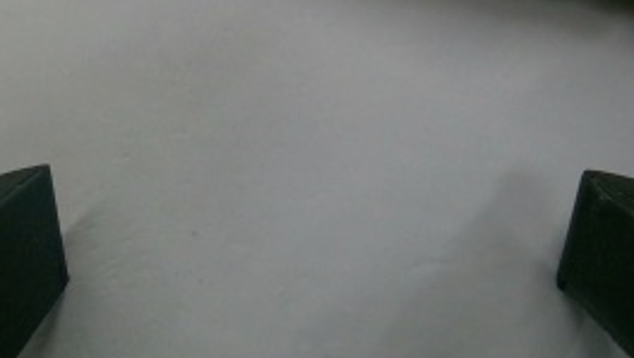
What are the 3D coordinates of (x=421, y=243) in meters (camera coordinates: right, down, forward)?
(0.020, 0.013, 0.103)

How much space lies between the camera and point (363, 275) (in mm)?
99

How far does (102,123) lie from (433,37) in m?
0.078

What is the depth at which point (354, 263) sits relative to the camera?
0.326ft

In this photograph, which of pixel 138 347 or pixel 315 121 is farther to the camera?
pixel 315 121

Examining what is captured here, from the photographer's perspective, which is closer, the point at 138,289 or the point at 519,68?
the point at 138,289

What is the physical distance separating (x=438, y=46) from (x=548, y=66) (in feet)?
0.085

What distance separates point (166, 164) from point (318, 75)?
0.129 ft

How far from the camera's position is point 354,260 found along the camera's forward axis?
0.327 ft

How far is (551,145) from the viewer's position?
0.116 meters

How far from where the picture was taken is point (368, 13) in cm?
12.9

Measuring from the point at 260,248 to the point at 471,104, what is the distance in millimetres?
57

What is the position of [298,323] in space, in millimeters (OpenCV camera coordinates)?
(-3, 26, 93)

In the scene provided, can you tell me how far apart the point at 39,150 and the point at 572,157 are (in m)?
0.112

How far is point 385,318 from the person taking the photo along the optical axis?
0.312 feet

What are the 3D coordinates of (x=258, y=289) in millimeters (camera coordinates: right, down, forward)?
(-11, 21, 95)

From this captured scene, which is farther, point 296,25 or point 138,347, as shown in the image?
point 296,25

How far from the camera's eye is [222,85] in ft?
0.378

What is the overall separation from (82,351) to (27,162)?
42mm

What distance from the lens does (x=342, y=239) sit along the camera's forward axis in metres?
0.101

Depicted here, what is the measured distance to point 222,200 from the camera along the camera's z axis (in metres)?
0.103
